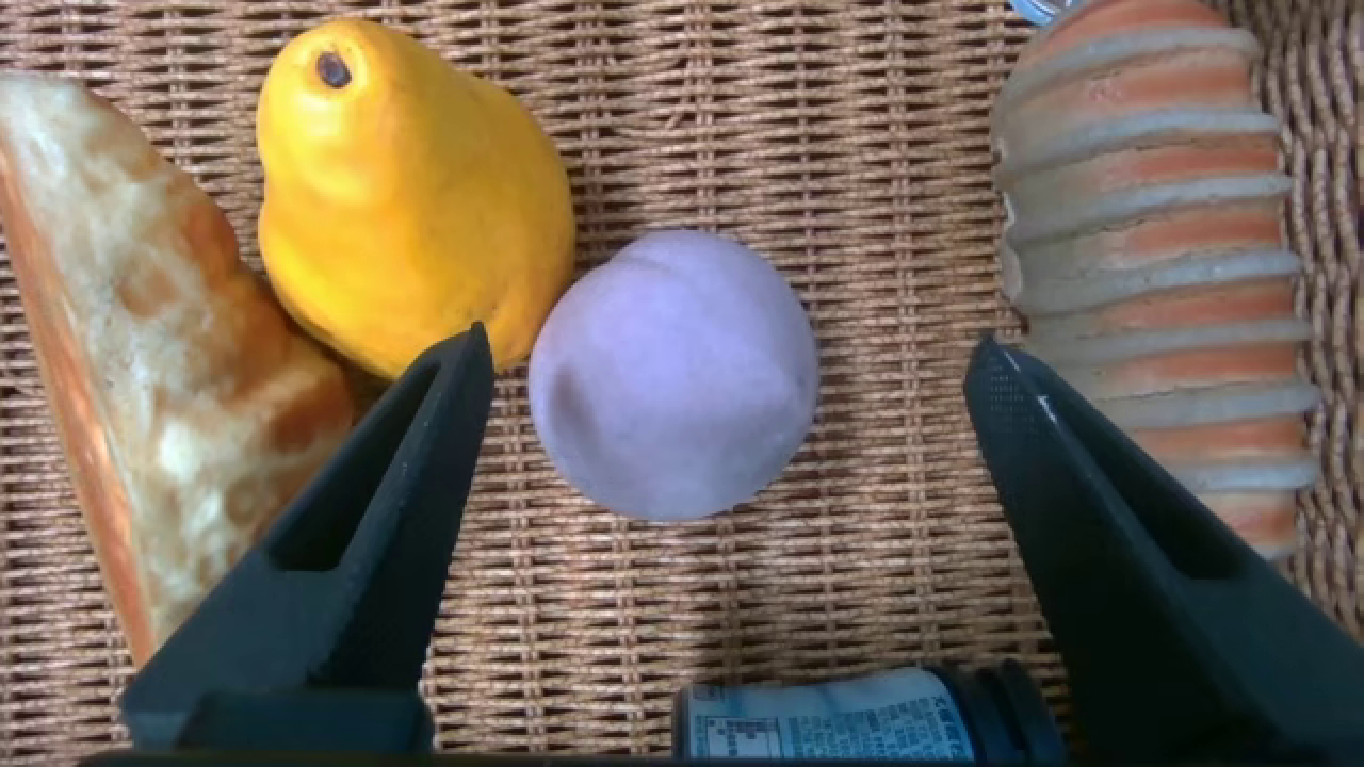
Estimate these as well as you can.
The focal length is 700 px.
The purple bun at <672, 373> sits 144 mm from the camera.
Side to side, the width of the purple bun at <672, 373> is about 66 mm.
